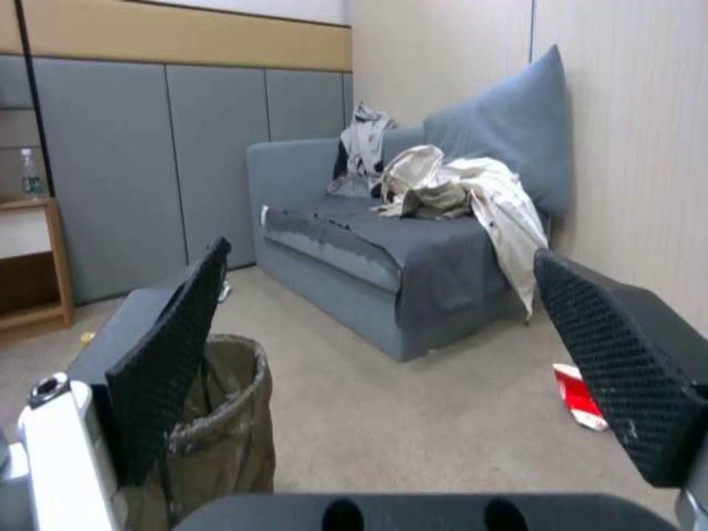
Between the trash can at (222, 421) and the point at (406, 161), how far is it? Use centimetres. Tell me briefly. Looks like 122 centimetres.
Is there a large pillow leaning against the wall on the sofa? Yes, a large pillow is propped up at the end of the sofa.
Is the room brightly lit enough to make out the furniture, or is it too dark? The room is lit well enough to make out the furniture clearly.
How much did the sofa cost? The photo can't show what the sofa cost, so I can't tell.
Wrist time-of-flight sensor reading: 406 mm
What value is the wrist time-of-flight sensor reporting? The wrist time-of-flight sensor is reporting 406 mm.
